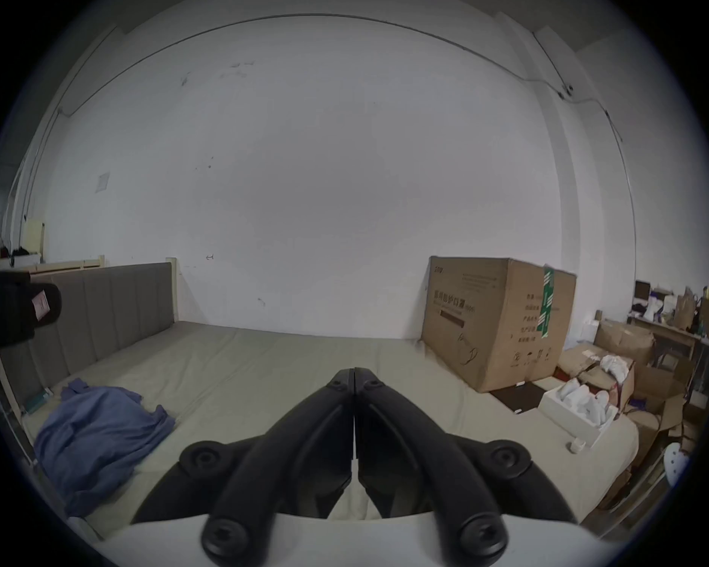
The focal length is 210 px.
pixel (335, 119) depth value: 1015 millimetres
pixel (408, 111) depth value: 1047 millimetres
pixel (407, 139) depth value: 1070 millimetres
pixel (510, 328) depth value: 606 millimetres
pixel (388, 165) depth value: 1080 millimetres
